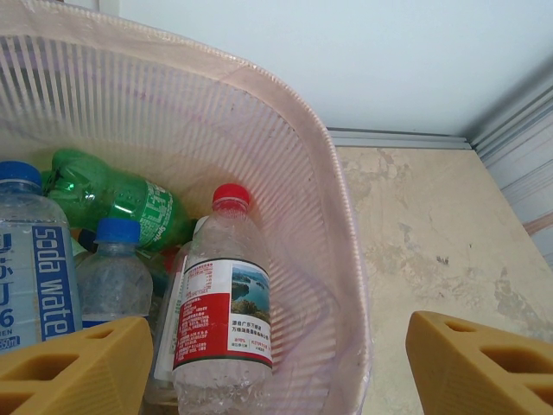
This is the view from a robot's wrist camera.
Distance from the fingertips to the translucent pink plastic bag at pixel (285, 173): 6.8 in.
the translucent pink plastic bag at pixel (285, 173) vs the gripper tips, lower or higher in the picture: Higher.
